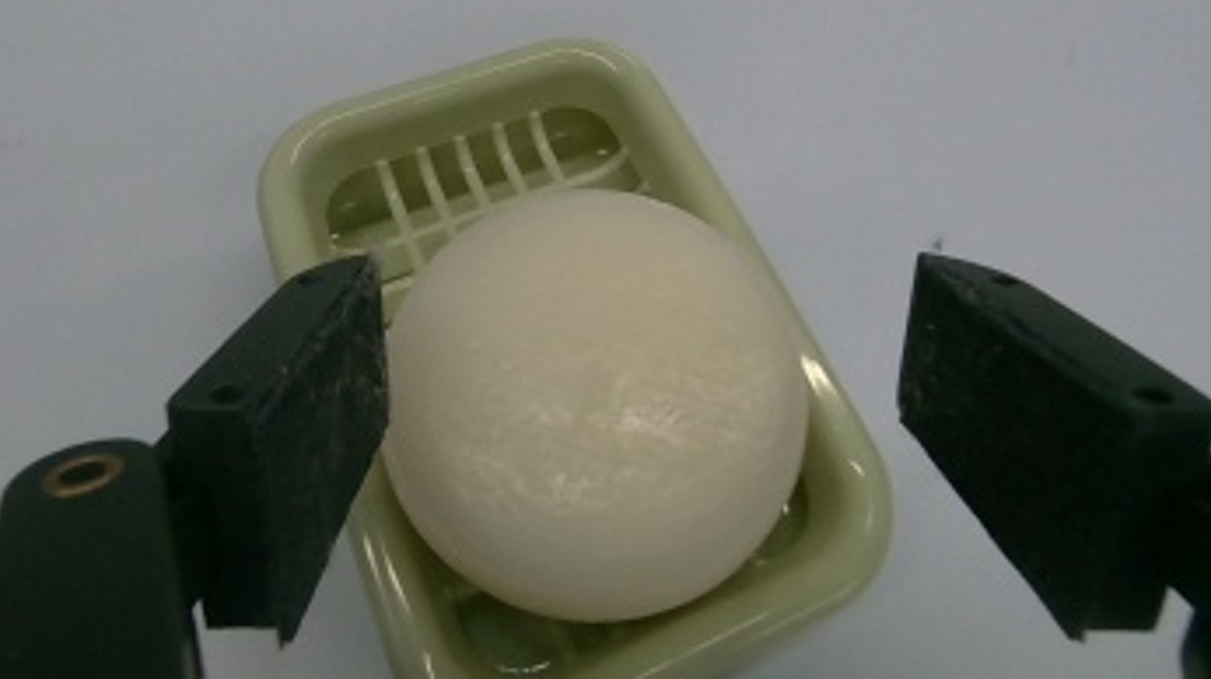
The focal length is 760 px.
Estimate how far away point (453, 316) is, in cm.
11.6
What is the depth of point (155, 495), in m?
0.06
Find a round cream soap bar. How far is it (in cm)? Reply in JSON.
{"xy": [603, 407], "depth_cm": 11.0}
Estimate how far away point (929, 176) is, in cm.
18.8
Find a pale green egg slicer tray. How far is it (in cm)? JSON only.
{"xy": [551, 117], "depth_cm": 16.8}
